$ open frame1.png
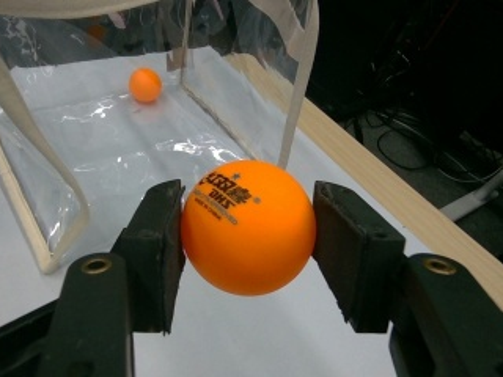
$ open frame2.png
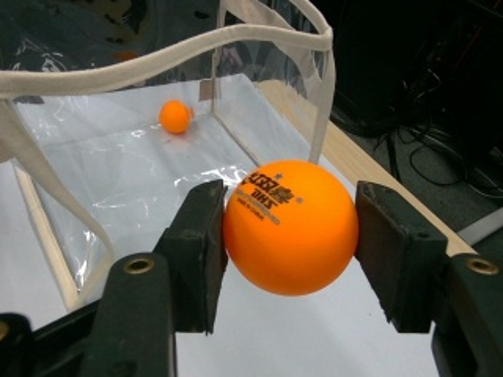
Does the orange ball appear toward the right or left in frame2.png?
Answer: Left
